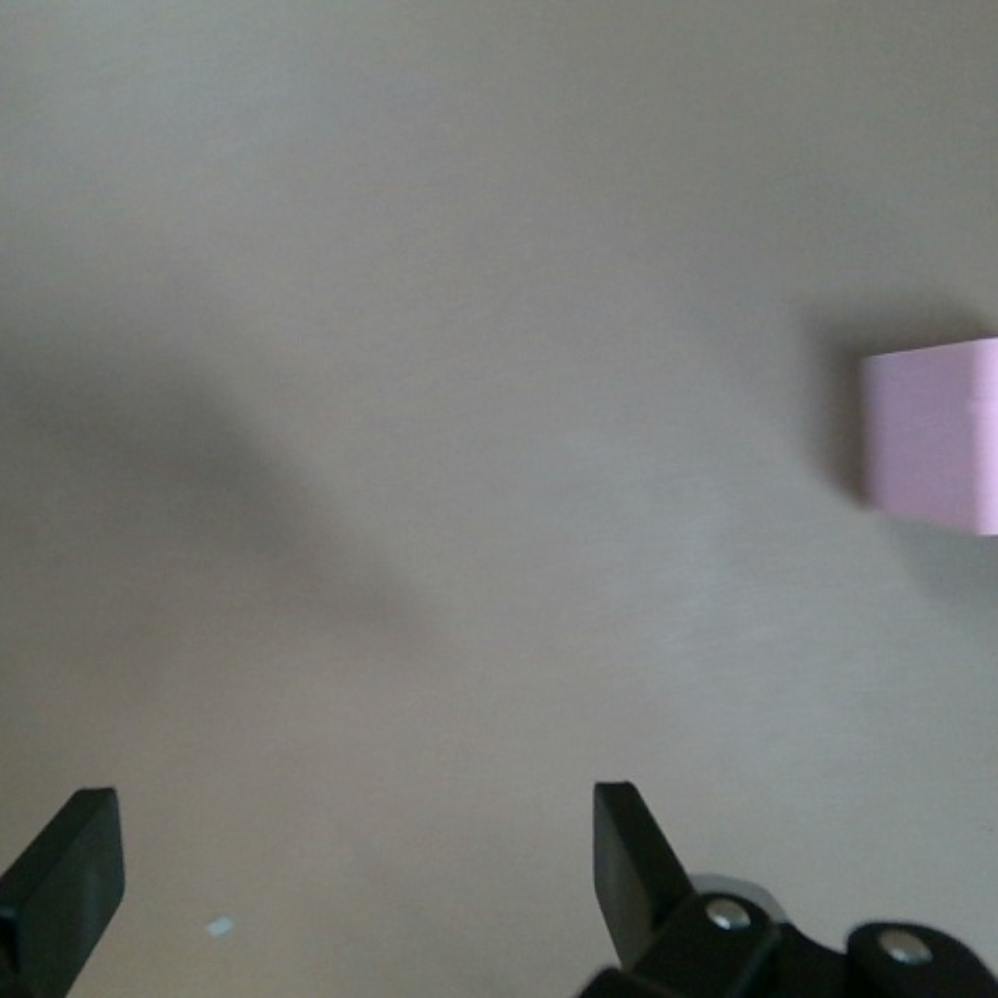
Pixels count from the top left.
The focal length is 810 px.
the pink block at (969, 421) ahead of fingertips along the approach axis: 8.9 centimeters
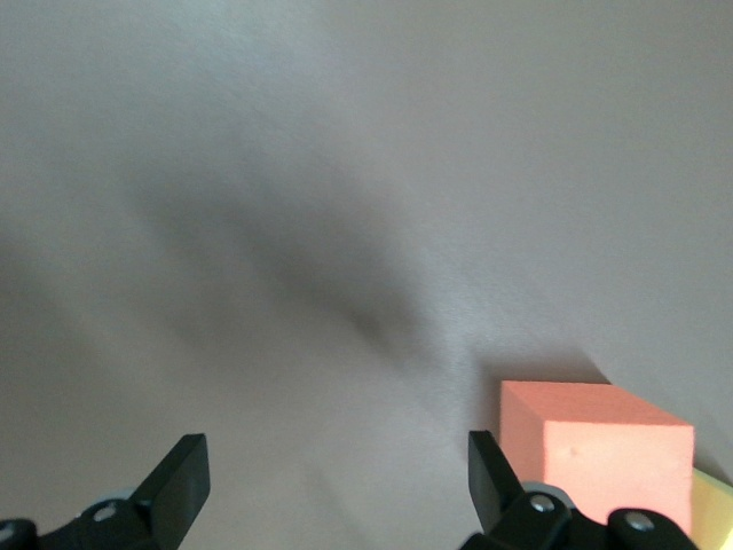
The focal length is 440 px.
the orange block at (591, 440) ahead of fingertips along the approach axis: 0.8 centimeters
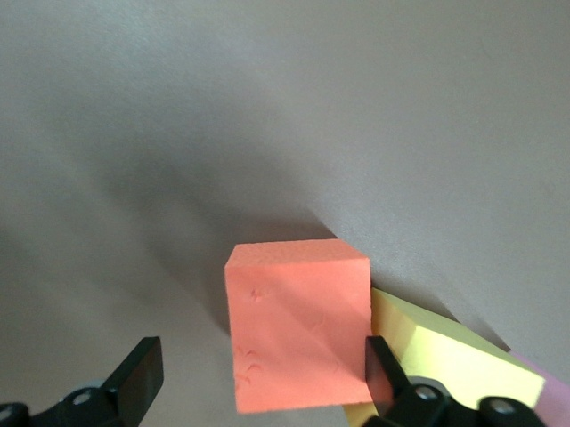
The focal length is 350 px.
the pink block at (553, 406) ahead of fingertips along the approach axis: 3.3 centimeters
